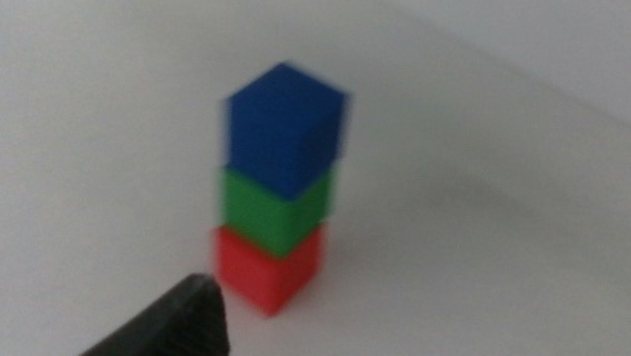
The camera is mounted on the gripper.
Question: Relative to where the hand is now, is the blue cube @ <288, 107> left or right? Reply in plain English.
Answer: Left, no doubt.

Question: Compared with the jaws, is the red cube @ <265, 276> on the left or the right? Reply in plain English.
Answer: Should be left.

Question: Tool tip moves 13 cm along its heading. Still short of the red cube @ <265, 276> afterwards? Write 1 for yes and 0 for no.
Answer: 1

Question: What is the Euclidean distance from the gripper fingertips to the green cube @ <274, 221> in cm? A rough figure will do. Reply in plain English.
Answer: Looks like 29 cm.

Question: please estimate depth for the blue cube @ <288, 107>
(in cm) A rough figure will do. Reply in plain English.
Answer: Approximately 38 cm.

